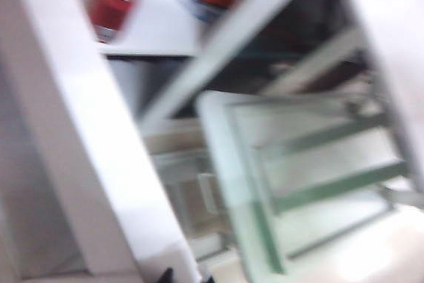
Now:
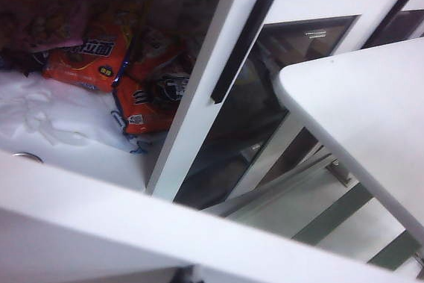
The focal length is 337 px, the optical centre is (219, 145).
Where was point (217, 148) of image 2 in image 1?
[264, 44]
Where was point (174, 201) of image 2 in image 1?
[213, 78]
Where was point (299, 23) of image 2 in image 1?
out of view
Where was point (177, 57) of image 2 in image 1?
out of view
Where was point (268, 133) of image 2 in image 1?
[312, 49]
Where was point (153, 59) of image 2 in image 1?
out of view
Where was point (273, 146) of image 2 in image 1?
[309, 65]
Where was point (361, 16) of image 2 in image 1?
out of view
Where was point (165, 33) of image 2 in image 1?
out of view
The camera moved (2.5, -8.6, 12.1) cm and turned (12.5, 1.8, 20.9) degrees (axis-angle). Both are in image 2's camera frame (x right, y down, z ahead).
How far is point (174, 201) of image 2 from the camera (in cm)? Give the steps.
In image 1: (213, 78)
Lens distortion: small
With the camera's turn undone = (213, 78) rotated by (-12.5, -1.8, -20.9) degrees = (193, 159)
Disparity in y = 159 - 201 = -42 px
Pixels from centre = 159 - 145 = 14 px
Depth = (focal length × move down - pixels from centre × move ahead) / disparity = (337 × (-8.6) - 14 × 12.1) / (-42) = (-2898.2 - 169.4) / (-42) = -3067.6 / (-42) = 73.0 cm
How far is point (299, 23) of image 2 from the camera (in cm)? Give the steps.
In image 1: out of view, so can't triangulate
Depth by eye ≈ 45.1 cm
